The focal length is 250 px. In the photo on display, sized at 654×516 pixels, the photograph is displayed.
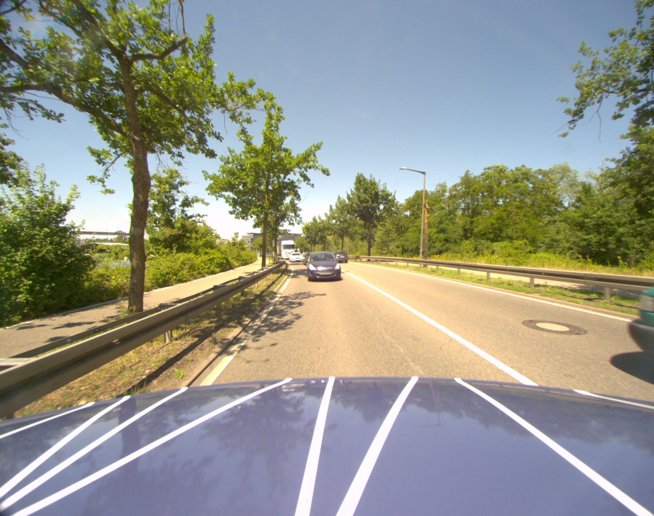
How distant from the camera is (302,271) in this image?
19.3 meters

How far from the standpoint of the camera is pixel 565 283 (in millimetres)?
6471

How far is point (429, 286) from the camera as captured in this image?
10235 millimetres

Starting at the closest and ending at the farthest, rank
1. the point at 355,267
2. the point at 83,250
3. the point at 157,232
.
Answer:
the point at 83,250, the point at 157,232, the point at 355,267

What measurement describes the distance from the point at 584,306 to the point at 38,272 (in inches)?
502

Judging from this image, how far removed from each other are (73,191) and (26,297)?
2.85 m

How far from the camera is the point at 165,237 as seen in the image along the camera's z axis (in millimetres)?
14274

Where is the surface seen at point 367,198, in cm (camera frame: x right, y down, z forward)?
(437, -643, 2621)

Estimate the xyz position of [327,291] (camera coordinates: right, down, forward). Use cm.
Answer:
(3, 135, 986)

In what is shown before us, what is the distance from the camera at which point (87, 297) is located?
6.74 m

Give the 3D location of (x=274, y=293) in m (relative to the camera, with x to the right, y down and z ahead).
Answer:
(-1.98, 1.36, 9.29)

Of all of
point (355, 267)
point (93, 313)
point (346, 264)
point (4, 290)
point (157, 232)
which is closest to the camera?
point (4, 290)

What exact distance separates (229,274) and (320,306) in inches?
432

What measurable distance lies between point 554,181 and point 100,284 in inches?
1501

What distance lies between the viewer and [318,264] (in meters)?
12.1

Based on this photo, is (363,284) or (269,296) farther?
(363,284)

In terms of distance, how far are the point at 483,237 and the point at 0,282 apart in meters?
33.0

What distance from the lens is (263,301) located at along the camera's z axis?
25.7ft

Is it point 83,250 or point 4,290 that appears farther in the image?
point 83,250

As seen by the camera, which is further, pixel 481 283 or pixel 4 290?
pixel 481 283

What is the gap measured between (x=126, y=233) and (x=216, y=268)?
504 inches

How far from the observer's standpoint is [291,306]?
7.58 meters

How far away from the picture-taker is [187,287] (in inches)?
417
